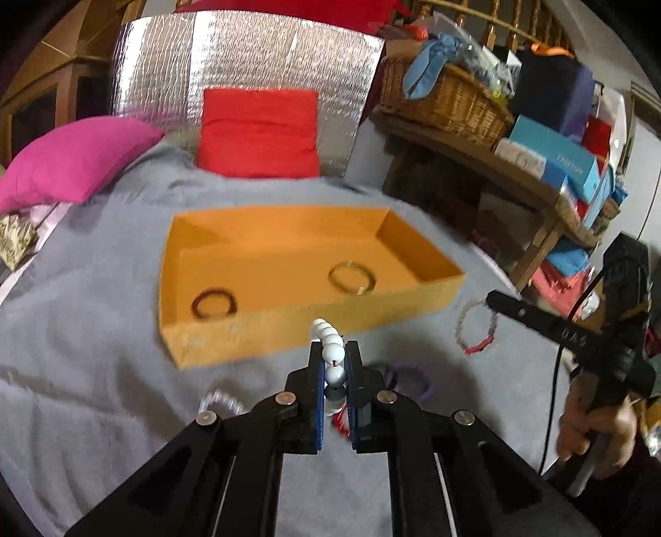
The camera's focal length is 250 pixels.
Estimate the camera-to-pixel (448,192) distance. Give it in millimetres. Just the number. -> 921
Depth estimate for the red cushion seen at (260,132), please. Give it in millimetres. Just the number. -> 670
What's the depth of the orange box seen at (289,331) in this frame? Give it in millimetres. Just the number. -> 226
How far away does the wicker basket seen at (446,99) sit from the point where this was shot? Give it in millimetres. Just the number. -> 518
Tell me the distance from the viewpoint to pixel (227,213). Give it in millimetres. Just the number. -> 321
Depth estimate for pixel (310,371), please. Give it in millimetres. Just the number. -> 90
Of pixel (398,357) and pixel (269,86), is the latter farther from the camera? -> Yes.
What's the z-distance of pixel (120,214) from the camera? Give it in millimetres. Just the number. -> 342
